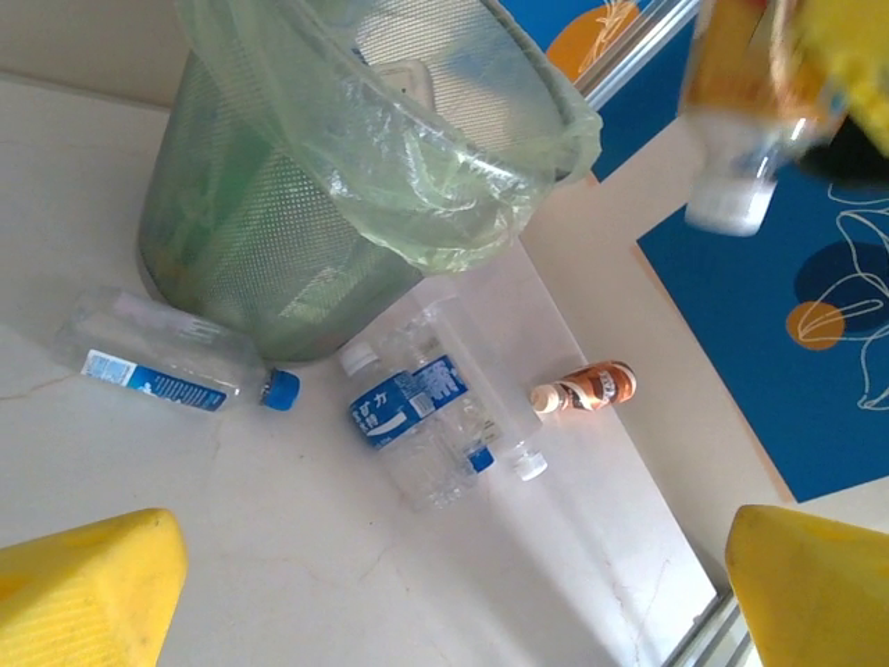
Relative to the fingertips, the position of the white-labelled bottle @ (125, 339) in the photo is higher.
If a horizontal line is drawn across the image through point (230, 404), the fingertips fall below it.
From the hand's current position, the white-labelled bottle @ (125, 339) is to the left.
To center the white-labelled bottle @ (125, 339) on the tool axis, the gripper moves 8.4 inches to the left and 3.4 inches down.
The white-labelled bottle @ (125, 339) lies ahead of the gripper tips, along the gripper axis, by 9.8 inches.
